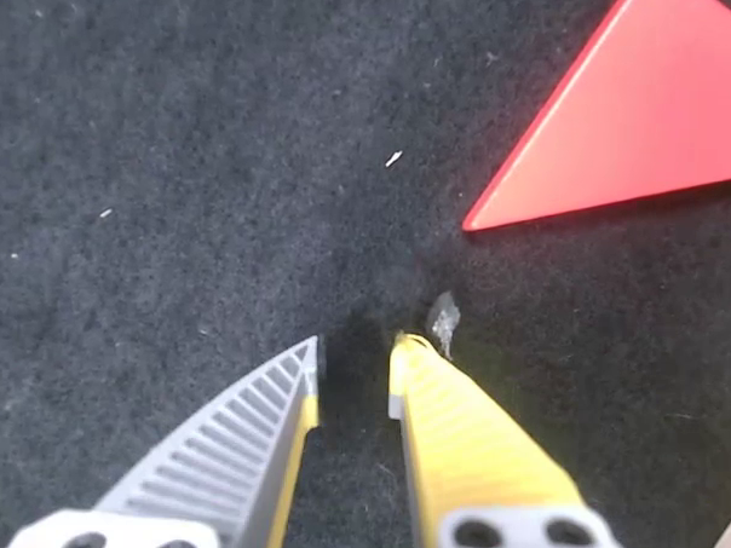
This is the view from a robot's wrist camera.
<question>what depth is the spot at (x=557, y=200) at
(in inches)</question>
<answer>About 4.7 in.</answer>
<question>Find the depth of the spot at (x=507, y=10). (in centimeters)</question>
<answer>Somewhere near 12.1 cm.</answer>
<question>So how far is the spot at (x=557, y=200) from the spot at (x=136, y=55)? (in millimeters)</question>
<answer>I'd say 98 mm.</answer>
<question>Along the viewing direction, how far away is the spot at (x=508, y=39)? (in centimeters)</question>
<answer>Roughly 12.2 cm from the viewpoint.</answer>
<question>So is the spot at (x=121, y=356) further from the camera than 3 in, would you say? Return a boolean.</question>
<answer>True</answer>
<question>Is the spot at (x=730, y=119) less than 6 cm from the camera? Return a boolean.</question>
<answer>False</answer>
